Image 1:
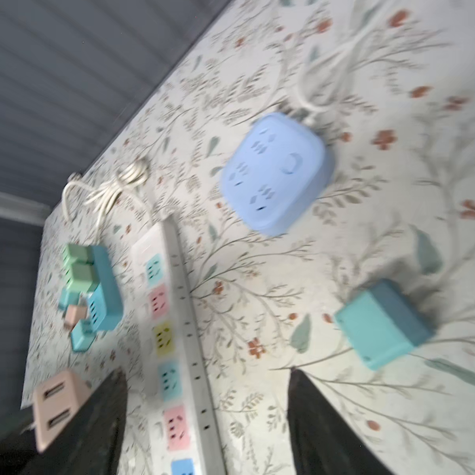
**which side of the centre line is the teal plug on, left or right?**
right

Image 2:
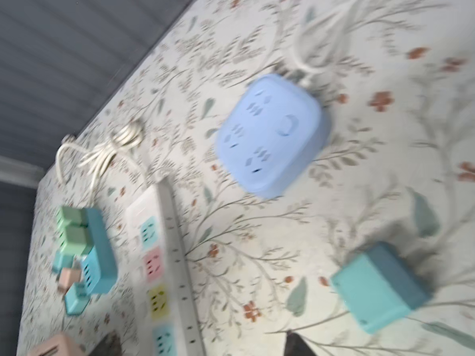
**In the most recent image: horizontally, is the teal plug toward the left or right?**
right

